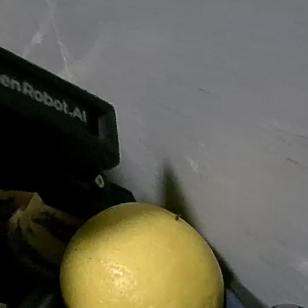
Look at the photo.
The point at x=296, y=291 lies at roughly 13.7 cm from the camera.
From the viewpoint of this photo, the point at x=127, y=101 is 15.9 cm away.
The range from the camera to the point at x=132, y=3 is 13.1 cm.
